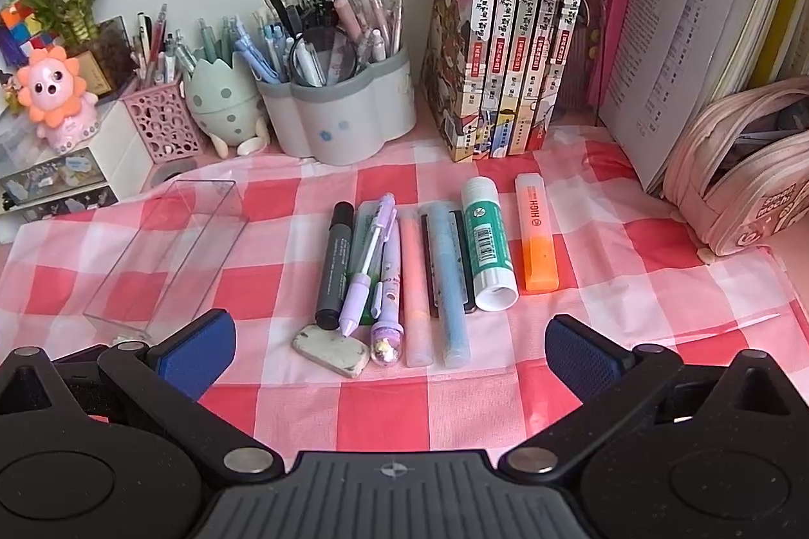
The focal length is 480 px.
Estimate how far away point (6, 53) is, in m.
0.386
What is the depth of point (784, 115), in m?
0.312
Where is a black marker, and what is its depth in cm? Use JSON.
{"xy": [338, 247], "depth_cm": 36.1}
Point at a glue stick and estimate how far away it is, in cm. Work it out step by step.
Position in the image: (485, 229)
Edges: (468, 247), (507, 241)
Apparent size = sqrt((507 - 468)^2 + (247 - 241)^2) = 39 px
Physical size ≈ 2.7 cm
Depth = focal length * physical size / apparent size = 480 * 2.7 / 39 = 33.2 cm
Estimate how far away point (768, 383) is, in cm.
6.4
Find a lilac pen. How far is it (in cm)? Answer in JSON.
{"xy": [381, 227], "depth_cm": 37.0}
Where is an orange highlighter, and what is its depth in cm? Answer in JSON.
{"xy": [535, 218], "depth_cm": 36.2}
